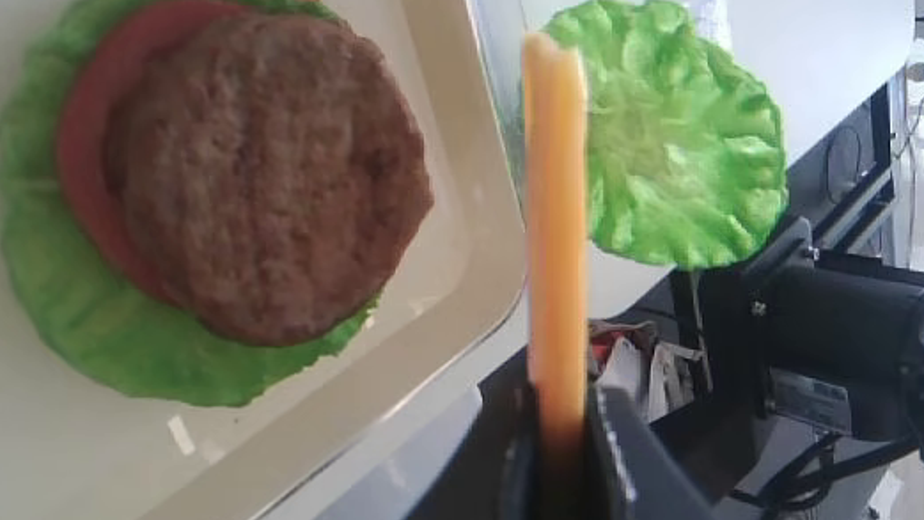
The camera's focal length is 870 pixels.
> Tell me if the meat patty at (272, 176) would slide into a 110 millimeters opening without touching the sides. Answer in JSON.
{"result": true}
